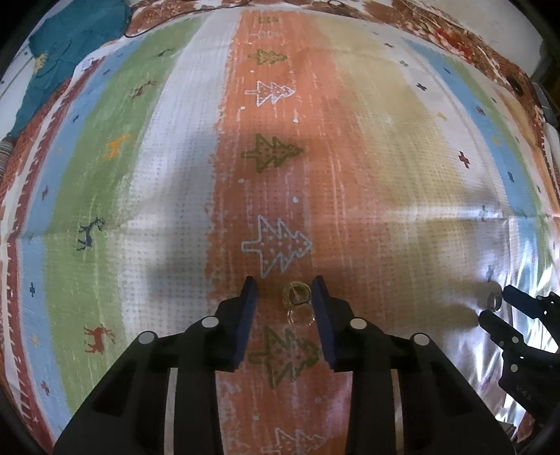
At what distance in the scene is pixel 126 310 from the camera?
10.6 centimetres

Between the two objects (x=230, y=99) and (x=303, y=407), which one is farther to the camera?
(x=230, y=99)

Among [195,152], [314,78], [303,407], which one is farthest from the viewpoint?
[314,78]

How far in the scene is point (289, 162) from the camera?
142 millimetres

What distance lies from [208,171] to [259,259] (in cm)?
6.9

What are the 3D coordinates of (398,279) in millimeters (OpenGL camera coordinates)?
(75, -32, -125)

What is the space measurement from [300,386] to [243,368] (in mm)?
36

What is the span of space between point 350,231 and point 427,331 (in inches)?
3.70

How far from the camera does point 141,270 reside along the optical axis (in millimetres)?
114

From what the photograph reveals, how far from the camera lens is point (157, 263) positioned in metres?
0.12

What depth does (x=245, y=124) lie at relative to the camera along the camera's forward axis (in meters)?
0.15

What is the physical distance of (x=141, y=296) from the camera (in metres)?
0.11

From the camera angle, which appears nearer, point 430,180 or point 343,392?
point 343,392

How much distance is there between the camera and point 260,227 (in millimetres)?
129

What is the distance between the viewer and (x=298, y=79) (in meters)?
0.17

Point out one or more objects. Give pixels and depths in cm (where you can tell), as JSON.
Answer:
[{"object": "striped cloth", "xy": [368, 147], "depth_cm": 15.0}, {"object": "ring", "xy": [494, 301]}, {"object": "teal cloth", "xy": [70, 46]}, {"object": "small gold earring", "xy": [296, 293], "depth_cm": 12.1}]

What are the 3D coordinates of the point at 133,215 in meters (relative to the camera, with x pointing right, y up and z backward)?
(-0.104, 0.011, -0.123)

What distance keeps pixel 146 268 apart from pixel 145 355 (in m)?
0.07
